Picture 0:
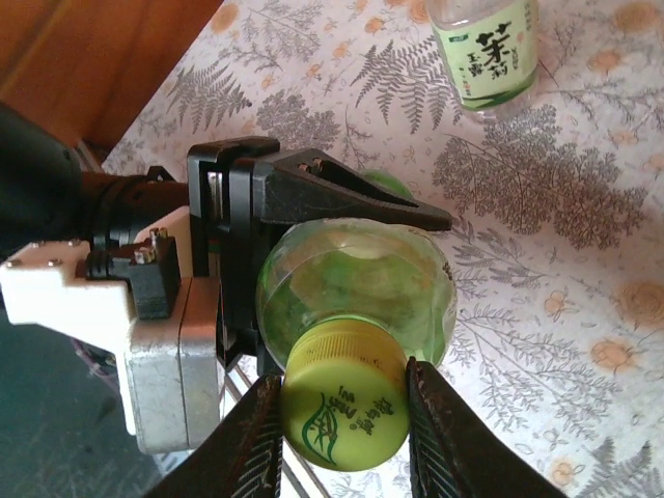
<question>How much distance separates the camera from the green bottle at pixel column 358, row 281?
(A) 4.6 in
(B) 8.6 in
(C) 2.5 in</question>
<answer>A</answer>
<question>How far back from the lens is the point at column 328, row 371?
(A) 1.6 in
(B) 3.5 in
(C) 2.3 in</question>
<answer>B</answer>
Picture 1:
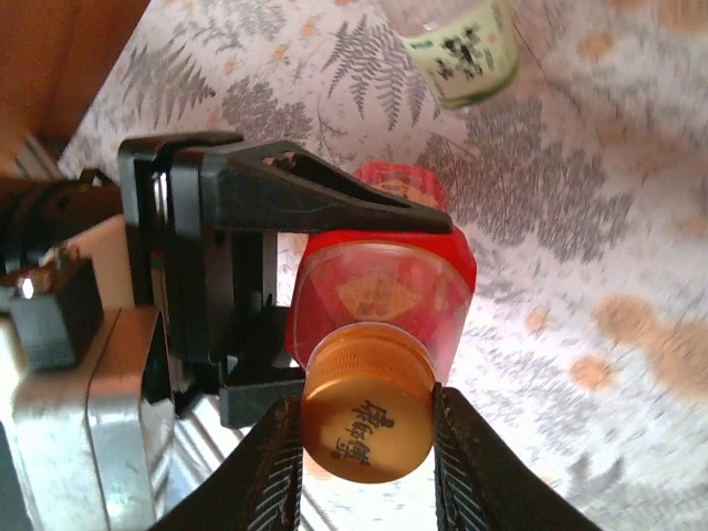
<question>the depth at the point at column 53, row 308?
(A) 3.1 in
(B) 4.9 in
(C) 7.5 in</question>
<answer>A</answer>
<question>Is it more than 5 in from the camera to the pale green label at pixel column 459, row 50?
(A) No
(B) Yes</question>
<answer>B</answer>
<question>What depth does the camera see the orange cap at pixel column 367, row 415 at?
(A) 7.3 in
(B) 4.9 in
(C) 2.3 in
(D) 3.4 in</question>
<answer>D</answer>
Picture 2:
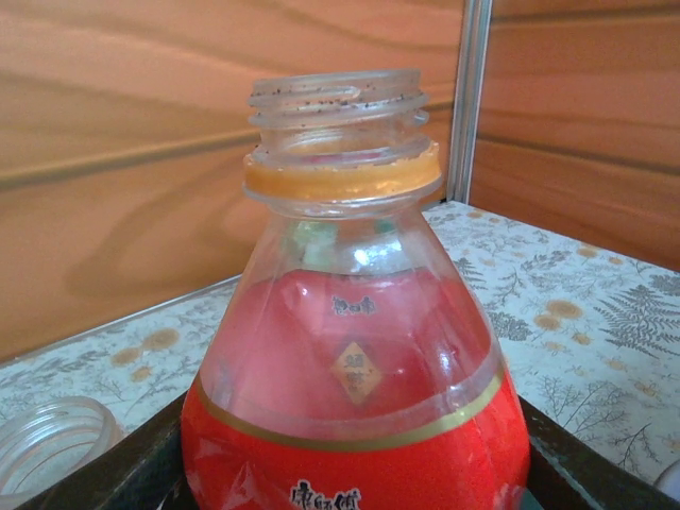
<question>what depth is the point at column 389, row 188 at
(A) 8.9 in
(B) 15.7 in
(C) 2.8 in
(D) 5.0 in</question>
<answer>C</answer>
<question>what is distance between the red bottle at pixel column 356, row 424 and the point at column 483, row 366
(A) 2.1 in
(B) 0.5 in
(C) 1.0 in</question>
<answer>C</answer>
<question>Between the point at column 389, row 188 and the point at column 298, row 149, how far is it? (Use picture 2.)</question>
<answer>0.7 in</answer>
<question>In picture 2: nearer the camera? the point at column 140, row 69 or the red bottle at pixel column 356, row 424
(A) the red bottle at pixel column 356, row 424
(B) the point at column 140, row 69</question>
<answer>A</answer>
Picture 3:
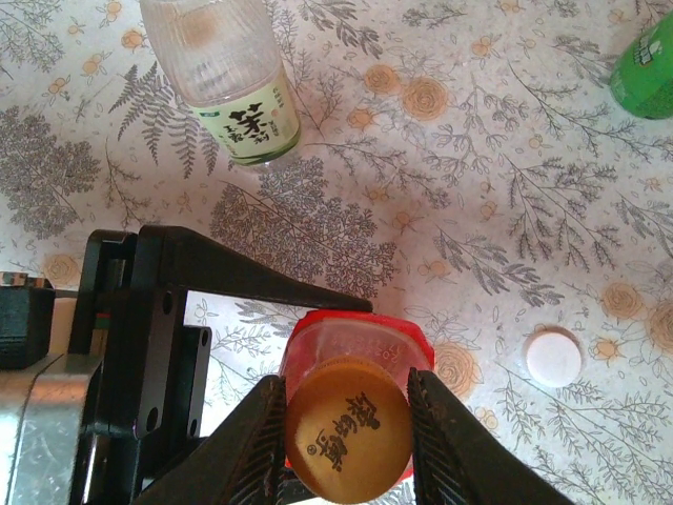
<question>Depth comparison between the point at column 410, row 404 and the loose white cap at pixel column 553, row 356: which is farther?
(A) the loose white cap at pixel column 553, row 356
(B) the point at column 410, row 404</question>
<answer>A</answer>
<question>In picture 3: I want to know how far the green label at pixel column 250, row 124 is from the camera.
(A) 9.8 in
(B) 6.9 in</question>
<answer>A</answer>
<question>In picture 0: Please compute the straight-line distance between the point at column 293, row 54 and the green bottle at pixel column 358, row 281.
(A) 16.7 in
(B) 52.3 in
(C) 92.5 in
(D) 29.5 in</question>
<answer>A</answer>
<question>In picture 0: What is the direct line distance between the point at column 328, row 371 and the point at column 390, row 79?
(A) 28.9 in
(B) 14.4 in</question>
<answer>B</answer>
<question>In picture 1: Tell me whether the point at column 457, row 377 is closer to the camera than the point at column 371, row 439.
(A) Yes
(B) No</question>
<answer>B</answer>
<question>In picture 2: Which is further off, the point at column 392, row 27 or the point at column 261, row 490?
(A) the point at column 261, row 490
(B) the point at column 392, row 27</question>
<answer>B</answer>
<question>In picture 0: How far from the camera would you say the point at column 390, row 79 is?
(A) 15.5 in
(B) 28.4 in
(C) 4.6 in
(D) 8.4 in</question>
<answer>A</answer>
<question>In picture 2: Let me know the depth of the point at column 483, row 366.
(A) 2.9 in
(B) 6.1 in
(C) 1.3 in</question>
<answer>A</answer>
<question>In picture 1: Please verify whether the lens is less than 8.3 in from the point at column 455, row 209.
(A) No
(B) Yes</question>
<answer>A</answer>
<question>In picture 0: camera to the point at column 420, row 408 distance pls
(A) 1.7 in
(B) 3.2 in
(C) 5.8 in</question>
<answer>B</answer>
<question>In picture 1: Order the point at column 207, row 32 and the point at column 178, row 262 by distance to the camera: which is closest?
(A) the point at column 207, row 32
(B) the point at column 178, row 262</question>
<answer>B</answer>
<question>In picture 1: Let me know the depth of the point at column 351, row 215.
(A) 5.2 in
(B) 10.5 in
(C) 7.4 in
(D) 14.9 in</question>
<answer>A</answer>
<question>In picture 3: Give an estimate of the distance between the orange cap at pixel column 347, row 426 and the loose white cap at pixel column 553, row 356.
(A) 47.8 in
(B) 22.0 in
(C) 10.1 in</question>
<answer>C</answer>
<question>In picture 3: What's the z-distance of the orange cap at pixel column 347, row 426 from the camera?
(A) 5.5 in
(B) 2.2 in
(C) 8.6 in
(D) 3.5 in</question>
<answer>D</answer>
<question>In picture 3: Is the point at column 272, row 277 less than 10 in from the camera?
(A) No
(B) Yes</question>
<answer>B</answer>
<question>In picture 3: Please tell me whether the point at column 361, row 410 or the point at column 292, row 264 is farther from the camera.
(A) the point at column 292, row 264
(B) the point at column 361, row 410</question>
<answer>A</answer>
